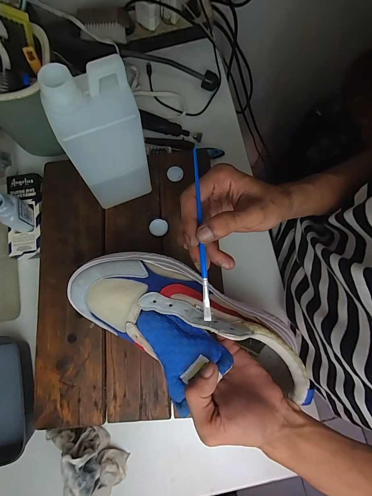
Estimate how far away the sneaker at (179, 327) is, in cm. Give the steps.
Opposite edges: (70, 278), (310, 402)
Physical span across the view ≈ 30.1 cm
Span in the image = √((310 − 70)² + (402 − 278)²) = 270 px
Focal length ≈ 260 px
Distance from the camera = focal length × physical span ÷ span in the image = 260 × 30.1 ÷ 270 = 29.0 cm
